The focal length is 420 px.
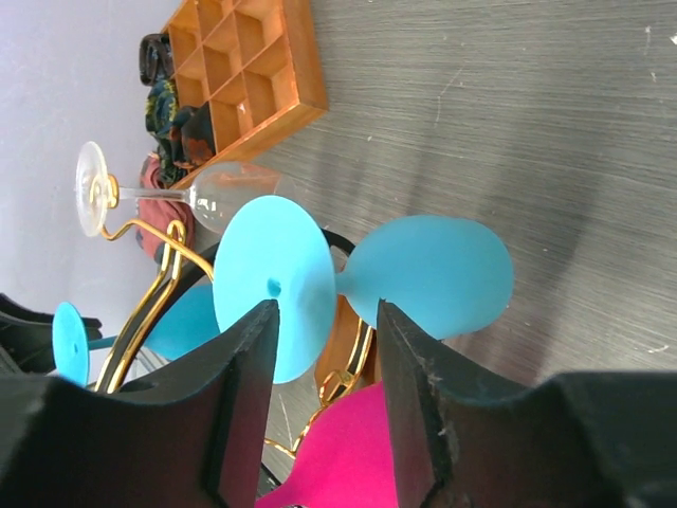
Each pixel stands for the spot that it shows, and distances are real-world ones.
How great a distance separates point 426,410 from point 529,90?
347mm

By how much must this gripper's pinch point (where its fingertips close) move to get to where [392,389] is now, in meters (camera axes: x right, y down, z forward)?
(0.017, 0.015, -0.047)

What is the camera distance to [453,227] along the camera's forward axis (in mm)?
240

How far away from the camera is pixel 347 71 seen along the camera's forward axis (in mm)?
469

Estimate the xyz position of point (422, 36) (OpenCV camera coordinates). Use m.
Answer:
(0.087, -0.216, 0.402)

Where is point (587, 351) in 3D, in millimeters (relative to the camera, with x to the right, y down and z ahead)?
(197, 72, 318)

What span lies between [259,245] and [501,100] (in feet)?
0.928

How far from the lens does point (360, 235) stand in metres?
0.468

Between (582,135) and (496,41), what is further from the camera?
(496,41)

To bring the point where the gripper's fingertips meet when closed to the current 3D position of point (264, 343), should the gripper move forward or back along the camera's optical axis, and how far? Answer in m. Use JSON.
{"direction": "back", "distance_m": 0.035}

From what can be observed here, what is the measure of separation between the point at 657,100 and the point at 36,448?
37.1cm

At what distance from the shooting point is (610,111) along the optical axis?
11.81 inches

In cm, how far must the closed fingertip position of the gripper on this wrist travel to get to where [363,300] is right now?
7.3

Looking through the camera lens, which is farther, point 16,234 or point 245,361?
point 16,234

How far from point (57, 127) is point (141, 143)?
0.139 metres

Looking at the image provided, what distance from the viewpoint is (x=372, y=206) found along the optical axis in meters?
0.454

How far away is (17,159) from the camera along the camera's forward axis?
665 millimetres

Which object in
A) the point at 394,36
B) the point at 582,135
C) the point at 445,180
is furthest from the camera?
the point at 394,36

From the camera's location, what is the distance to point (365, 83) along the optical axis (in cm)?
45.2

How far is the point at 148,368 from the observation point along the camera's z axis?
2.924 feet

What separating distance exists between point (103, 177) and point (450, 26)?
32.5 centimetres

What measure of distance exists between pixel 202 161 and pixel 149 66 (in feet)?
0.735

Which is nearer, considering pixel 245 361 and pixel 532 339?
pixel 245 361

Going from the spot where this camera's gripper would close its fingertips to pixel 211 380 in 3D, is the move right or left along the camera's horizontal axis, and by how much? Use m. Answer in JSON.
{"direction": "left", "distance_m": 0.020}

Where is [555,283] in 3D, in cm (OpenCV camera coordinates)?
(17.9, 2.0, 33.2)

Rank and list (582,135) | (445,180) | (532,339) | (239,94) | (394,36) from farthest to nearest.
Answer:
1. (239,94)
2. (394,36)
3. (445,180)
4. (532,339)
5. (582,135)

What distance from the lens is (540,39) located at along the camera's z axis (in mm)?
330
